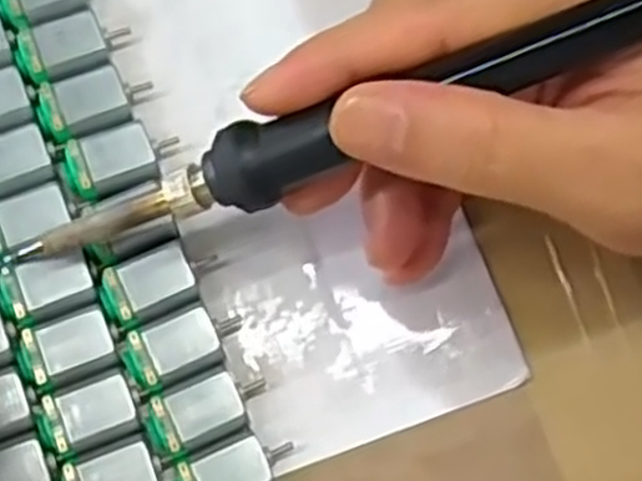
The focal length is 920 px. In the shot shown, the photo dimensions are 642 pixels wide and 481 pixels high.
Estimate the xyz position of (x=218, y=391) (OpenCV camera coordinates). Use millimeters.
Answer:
(-28, 42, 254)

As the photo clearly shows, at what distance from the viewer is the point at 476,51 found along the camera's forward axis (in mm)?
212

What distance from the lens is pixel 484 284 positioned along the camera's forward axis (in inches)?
10.95

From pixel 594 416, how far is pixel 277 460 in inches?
3.72

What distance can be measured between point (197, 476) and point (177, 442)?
0.011 m

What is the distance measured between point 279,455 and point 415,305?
60 millimetres

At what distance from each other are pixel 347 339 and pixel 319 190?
0.056m

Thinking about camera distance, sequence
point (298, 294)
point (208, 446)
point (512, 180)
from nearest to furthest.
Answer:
point (512, 180) → point (208, 446) → point (298, 294)

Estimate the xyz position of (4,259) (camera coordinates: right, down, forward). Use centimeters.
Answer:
(-9.0, 0.5, 25.9)

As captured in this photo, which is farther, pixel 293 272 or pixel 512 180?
pixel 293 272

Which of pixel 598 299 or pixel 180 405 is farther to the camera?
pixel 598 299

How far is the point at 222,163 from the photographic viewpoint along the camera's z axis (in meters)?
0.225

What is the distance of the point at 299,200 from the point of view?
0.240 metres

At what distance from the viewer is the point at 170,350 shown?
0.256 metres

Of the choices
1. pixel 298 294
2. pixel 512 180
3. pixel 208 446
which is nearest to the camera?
pixel 512 180

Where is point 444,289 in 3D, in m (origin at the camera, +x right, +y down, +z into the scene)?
(0.037, 0.015, 0.277)

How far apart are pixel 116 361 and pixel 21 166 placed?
64 mm

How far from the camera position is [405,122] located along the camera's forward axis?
199 millimetres

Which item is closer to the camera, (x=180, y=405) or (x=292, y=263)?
(x=180, y=405)

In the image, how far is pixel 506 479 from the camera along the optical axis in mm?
268

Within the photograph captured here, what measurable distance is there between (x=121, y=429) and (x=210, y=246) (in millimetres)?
62

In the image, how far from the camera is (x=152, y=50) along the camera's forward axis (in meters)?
0.296

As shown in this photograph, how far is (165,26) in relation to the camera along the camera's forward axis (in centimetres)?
29.8
